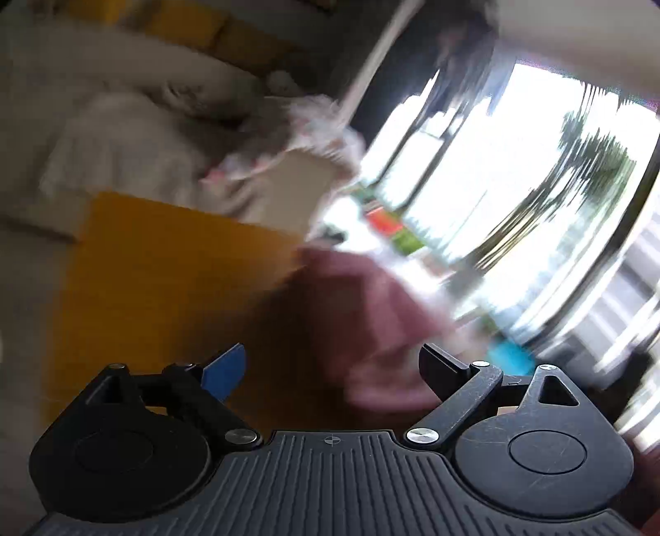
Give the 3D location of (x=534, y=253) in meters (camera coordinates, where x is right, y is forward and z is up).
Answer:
(1.535, 1.954, 0.151)

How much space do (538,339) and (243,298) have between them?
2268 mm

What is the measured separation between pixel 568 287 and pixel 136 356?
236.5cm

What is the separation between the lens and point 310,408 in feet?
0.731

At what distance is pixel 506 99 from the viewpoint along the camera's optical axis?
2072 millimetres

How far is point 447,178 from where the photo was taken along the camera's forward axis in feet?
9.347

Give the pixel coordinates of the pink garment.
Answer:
(363, 313)

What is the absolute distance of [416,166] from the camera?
3.245 meters

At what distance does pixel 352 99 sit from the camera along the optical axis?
1.157m

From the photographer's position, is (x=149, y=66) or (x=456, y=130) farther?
(x=456, y=130)

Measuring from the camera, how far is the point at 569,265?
5.594ft

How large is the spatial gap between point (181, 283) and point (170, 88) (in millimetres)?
1180

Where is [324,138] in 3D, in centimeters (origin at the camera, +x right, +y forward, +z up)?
(-1.8, 85.3, 40.0)

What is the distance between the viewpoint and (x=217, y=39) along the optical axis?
3.643ft

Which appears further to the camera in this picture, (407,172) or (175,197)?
(407,172)

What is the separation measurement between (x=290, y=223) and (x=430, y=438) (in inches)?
39.82

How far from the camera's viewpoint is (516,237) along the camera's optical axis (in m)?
1.871

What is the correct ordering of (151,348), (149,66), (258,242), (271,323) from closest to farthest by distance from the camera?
(151,348)
(271,323)
(258,242)
(149,66)
